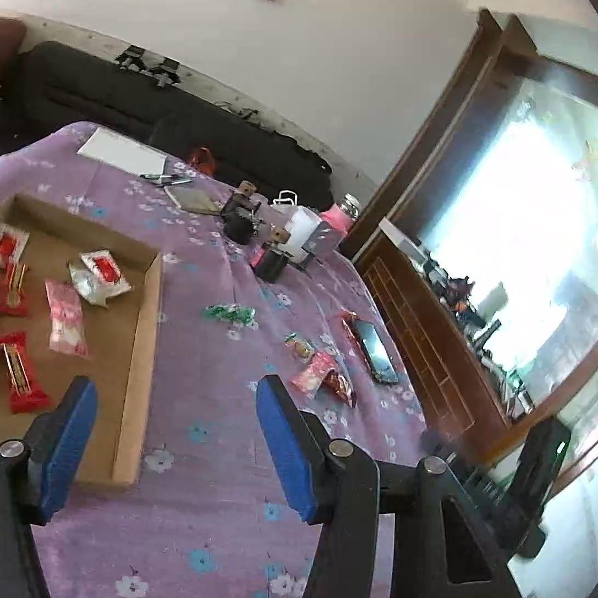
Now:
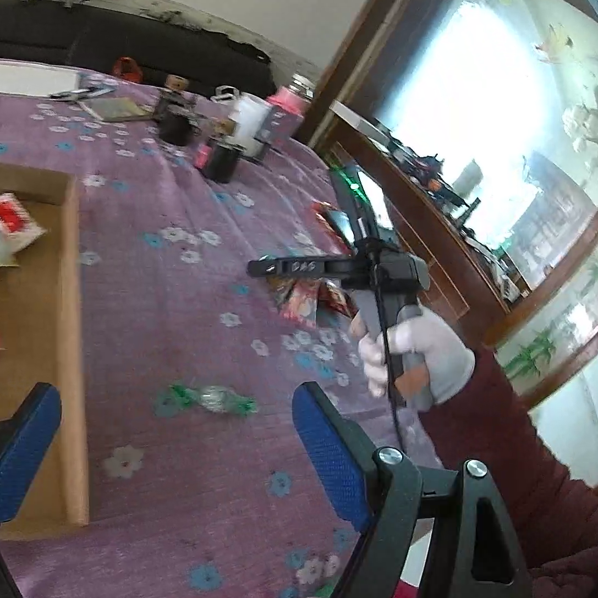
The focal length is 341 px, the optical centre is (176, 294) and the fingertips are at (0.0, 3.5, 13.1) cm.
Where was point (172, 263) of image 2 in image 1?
[219, 336]
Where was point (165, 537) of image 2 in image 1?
[178, 522]
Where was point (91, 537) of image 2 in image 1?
[125, 506]
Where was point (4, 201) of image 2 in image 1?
[103, 256]
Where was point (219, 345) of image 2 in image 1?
[243, 402]
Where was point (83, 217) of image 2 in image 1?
[161, 284]
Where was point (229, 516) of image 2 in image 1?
[228, 522]
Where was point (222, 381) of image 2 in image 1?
[241, 428]
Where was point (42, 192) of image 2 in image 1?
[131, 257]
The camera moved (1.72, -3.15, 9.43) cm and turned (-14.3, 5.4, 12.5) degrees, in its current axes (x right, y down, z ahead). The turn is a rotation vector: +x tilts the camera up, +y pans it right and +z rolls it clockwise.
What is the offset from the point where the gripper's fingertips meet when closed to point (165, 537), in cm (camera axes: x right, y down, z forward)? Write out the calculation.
Match in image 1: (178, 522)
Lens distortion: noticeable, but triangulation still works here
Without the rotation = (178, 522) rotated by (14.3, -5.4, -12.5) degrees = (182, 413)
Parallax in y = 413 − 537 = -124 px
Pixels from centre = 413 − 294 = 119 px
Depth = (focal length × move down − pixels from centre × move ahead) ÷ parallax = (341 × (-3.15) − 119 × 9.43) ÷ (-124) = (-1074.15 − 1122.17) ÷ (-124) = -2196.32 ÷ (-124) = 17.7 cm
Right of the camera ≈ -0.7 cm
Down from the camera ≈ 15.6 cm
From the fingertips = (right, down, depth) − fingertips = (-0.7, 15.6, 17.7) − (0.0, 3.5, 13.1) = (-0.7, 12.1, 4.6) cm
Between the fingers? no
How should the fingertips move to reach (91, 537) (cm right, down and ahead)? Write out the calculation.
Match in image 1: (125, 506)
Lens distortion: too large to triangulate
Depth by eye ≈ 15.6 cm
Right of the camera ≈ -4.9 cm
Down from the camera ≈ 14.1 cm
From the fingertips = (right, down, depth) − fingertips = (-4.9, 14.1, 15.6) − (0.0, 3.5, 13.1) = (-4.9, 10.6, 2.5) cm
Between the fingers? no
